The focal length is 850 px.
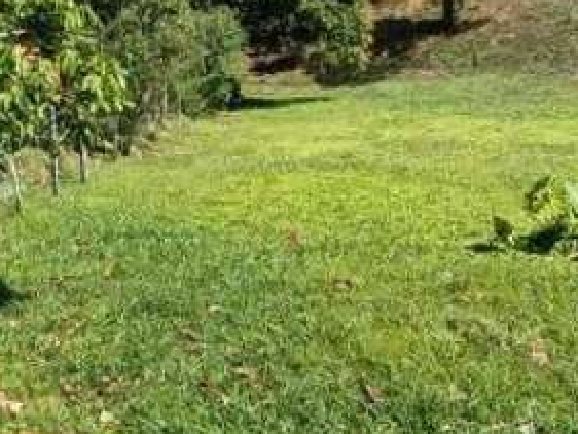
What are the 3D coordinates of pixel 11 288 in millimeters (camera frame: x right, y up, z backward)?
(-1789, -462, -5382)

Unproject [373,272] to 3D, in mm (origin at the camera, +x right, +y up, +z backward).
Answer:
(548, -359, -5698)

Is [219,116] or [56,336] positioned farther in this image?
[219,116]

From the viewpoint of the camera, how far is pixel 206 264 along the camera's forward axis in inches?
231

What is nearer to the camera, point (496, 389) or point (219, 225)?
point (496, 389)

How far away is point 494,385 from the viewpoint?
3.93m

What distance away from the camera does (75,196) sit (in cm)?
861

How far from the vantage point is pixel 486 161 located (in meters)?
10.6

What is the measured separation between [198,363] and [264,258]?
1967 mm

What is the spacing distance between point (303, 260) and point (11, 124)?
2.46m

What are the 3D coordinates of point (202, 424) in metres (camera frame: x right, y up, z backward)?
(-0.36, -0.86, -3.57)

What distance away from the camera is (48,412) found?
372cm

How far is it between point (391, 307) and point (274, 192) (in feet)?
13.1

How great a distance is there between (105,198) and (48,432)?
199 inches

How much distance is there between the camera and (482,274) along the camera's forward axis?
5545 millimetres

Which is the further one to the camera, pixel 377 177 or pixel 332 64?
pixel 332 64

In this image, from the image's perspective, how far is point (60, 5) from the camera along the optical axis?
15.5 feet

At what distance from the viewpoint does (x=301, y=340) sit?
4.46 metres

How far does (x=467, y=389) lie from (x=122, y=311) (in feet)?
6.69

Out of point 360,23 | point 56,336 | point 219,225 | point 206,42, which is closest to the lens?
point 56,336

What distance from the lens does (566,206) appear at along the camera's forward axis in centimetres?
628

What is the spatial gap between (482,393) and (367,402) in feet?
1.67

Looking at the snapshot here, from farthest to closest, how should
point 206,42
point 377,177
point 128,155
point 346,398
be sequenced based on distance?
1. point 206,42
2. point 128,155
3. point 377,177
4. point 346,398
